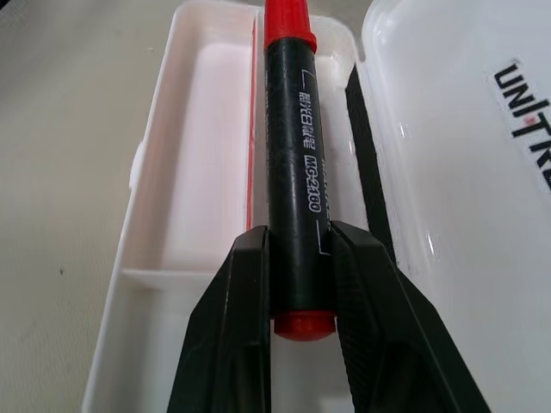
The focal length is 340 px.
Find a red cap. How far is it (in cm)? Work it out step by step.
Position in the image: (286, 19)
Opposite edges: (265, 26), (309, 26)
Apparent size = 309 - 265 = 44 px
Real size ~ 1.6 cm
Depth = focal length * real size / apparent size = 340 * 1.6 / 44 = 12.4 cm
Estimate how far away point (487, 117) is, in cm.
10.5
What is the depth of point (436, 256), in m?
0.107
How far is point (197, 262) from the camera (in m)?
0.117
